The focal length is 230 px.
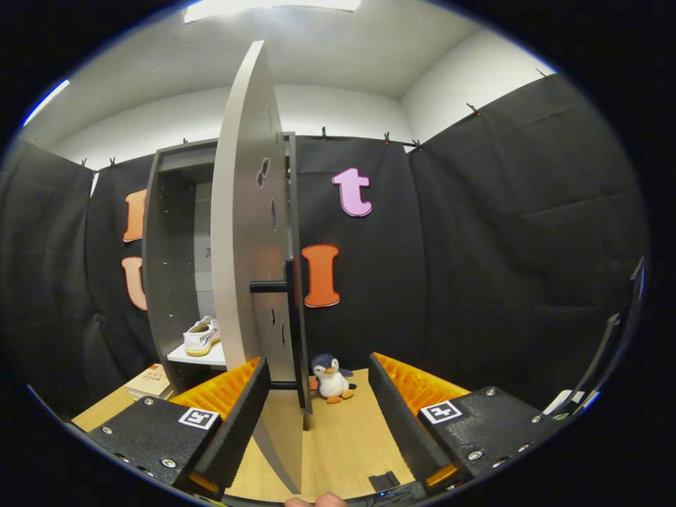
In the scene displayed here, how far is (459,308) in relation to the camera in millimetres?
881

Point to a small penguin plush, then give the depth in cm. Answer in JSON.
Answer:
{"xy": [332, 379], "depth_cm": 69.9}

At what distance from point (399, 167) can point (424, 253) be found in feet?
1.671

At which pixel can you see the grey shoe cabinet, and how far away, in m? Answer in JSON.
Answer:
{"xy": [167, 240], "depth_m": 0.493}

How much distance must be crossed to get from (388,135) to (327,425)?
1.468 m

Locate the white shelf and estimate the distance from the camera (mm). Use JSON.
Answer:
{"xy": [210, 358], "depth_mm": 425}

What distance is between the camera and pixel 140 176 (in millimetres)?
821

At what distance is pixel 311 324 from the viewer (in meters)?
0.976

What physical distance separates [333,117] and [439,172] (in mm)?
837

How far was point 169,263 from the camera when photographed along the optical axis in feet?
1.642

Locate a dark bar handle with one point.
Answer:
(295, 323)

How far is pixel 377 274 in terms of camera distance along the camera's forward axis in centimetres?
102.7

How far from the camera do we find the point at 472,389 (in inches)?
27.98

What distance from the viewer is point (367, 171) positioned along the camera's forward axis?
42.28 inches

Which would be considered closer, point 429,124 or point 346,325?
point 346,325

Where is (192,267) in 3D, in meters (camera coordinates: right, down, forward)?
(-0.475, 0.051, 0.650)

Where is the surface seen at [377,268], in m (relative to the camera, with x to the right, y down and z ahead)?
(0.181, 0.077, 1.030)

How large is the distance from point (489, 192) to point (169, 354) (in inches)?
47.63

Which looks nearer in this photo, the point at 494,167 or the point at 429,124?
the point at 494,167

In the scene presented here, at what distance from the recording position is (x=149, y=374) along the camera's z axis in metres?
0.491

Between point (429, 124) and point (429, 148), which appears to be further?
point (429, 124)
